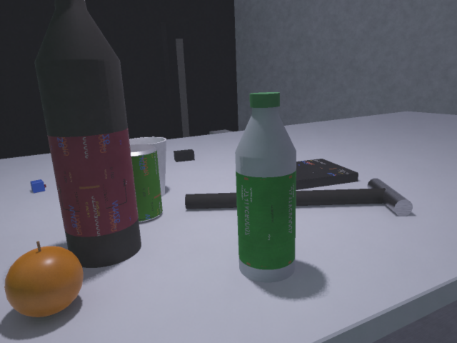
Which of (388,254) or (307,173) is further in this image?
(307,173)

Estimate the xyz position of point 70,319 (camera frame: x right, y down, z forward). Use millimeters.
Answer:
(-146, 136, 320)

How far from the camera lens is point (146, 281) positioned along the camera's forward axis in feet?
1.230

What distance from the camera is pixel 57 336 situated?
0.980ft

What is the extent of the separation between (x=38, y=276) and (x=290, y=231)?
0.238 metres

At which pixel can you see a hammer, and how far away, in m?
[317, 198], 0.554 m

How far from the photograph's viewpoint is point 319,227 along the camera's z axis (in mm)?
487

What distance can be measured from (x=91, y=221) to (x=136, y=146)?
0.183 meters

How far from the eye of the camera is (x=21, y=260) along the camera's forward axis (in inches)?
12.27

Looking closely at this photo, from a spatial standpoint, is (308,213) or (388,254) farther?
(308,213)

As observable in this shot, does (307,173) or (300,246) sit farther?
(307,173)

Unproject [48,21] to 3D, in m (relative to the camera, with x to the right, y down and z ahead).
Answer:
(-1.345, -1.116, 2.585)

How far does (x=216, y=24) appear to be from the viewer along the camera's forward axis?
3937 mm

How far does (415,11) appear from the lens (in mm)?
2978

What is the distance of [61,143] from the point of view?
1.211 ft

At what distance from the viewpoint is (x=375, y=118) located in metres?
1.578

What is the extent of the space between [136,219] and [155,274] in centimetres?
8.1

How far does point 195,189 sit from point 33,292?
1.319 feet

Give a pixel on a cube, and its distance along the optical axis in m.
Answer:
(37,186), 0.694 m
